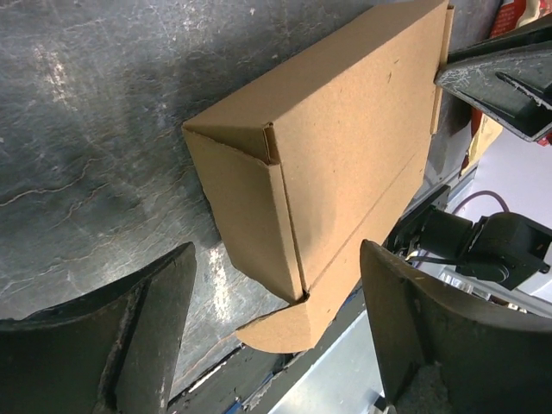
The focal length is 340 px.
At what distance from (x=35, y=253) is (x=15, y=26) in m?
0.077

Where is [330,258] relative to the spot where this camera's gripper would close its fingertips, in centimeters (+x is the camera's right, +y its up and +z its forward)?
(2.8, -0.6, 2.4)

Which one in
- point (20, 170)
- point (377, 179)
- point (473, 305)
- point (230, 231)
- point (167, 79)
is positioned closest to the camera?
point (473, 305)

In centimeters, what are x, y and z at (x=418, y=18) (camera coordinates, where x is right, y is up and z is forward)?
(7.4, 10.1, 18.0)

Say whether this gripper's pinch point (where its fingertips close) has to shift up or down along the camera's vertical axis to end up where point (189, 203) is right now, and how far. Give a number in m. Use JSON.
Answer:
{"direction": "up", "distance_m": 0.022}

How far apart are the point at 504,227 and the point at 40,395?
1.549 ft

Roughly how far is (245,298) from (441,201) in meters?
0.410

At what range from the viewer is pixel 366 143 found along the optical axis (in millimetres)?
170

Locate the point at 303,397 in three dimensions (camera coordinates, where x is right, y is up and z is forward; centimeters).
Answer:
(2.5, -22.0, 39.0)

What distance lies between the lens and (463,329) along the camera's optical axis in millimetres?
66

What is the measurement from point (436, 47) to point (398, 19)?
0.043m

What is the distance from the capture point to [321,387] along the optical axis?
42.7 cm

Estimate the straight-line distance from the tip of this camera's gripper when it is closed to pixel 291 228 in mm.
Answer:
18

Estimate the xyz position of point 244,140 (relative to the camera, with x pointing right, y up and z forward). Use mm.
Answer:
(-13, 24, 119)

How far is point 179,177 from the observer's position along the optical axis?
0.531ft

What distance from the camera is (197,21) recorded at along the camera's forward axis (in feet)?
0.464

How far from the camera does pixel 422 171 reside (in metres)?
0.282

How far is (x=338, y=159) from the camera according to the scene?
0.151m

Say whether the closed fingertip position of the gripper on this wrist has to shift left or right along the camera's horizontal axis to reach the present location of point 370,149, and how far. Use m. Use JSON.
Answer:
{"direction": "right", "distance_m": 0.049}

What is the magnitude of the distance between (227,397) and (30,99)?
0.245 meters

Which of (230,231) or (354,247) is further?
(354,247)

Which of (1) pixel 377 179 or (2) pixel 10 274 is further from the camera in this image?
(1) pixel 377 179

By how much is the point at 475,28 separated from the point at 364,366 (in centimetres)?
51.4

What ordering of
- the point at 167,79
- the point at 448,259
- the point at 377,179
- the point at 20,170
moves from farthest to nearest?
the point at 448,259 → the point at 377,179 → the point at 167,79 → the point at 20,170

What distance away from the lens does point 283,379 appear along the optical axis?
0.322 metres

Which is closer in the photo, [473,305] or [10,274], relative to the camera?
[473,305]

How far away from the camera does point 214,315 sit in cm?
21.8
